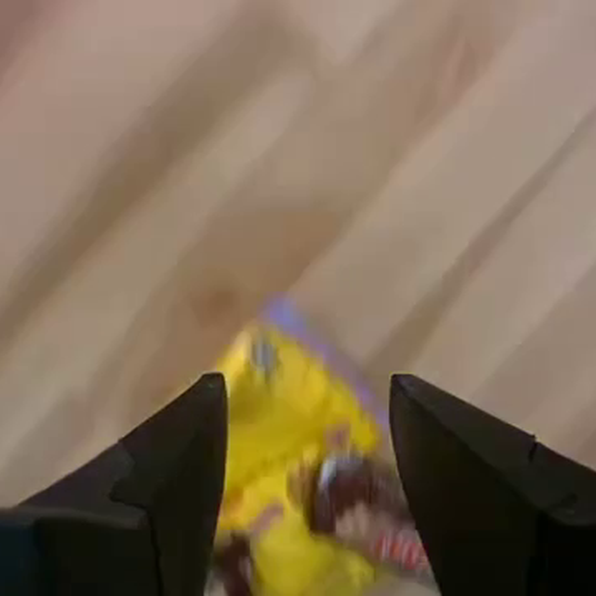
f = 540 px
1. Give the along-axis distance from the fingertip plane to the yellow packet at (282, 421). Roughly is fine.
around 4in
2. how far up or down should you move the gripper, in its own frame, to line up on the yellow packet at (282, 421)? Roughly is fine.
3in down
